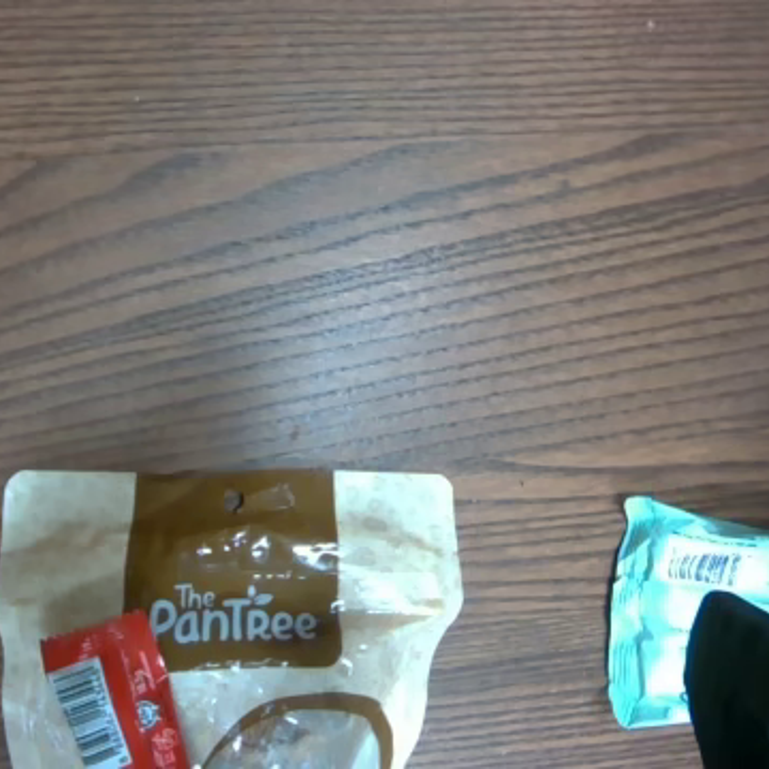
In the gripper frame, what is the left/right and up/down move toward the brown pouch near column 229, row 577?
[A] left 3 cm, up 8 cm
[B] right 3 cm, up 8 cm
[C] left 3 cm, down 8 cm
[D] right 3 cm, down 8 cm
C
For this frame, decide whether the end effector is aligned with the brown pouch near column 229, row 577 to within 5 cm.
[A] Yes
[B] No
B
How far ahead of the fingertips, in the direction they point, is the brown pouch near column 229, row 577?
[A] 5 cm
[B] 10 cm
B
